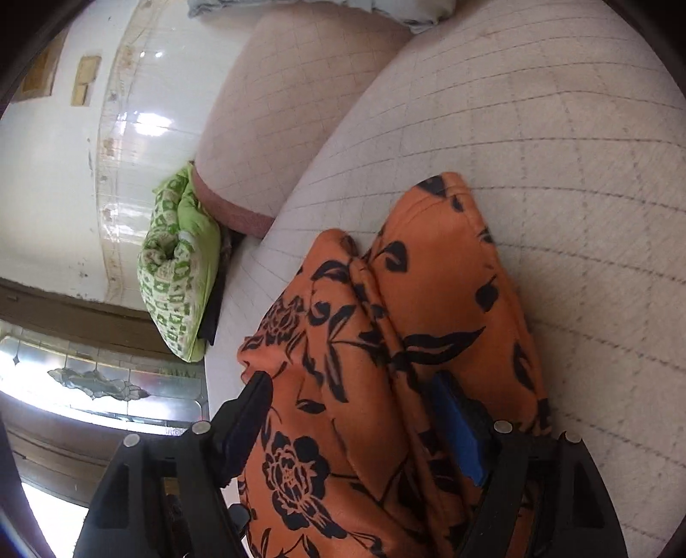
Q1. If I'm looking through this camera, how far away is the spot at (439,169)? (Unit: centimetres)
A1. 15.9 cm

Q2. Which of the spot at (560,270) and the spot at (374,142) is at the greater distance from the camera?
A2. the spot at (374,142)

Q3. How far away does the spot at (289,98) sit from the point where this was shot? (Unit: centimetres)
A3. 31.0 cm

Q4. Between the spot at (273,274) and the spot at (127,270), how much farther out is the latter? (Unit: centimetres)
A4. 52.2 cm

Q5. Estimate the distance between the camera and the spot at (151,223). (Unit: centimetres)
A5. 53.1 cm

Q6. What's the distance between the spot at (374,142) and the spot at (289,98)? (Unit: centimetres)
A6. 21.1 cm

